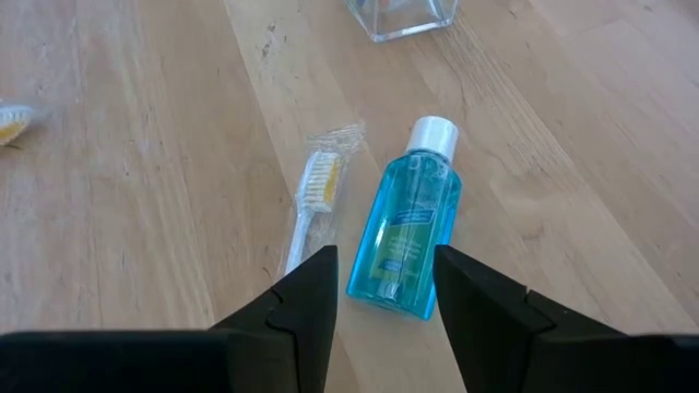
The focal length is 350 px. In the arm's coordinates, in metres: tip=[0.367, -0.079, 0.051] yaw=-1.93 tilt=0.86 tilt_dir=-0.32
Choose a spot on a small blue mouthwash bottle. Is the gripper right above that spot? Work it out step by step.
Small blue mouthwash bottle: pixel (401, 231)
Going straight down, the gripper lands at: (382, 283)
Error right in the picture ≈ 0.008 m
Error up in the picture ≈ 0.020 m
Picture right, in the arm's axes = (cos(yaw), sin(yaw)) = (cos(-1.93), sin(-1.93)) = (-0.352, -0.936)
Picture up, in the arm's axes = (-sin(yaw), cos(yaw)) = (0.936, -0.352)
Move = error right · picture right + error up · picture up = 0.008 · (-0.352, -0.936) + 0.020 · (0.936, -0.352) = (0.016, -0.015) m
New position = tip + move = (0.367, -0.079) + (0.016, -0.015) = (0.383, -0.094) m
Length of the move = √(0.016² + (-0.015)²) = 0.022 m
Lined up (within 0.02 m)? 0.022 ≥ 0.02, so no
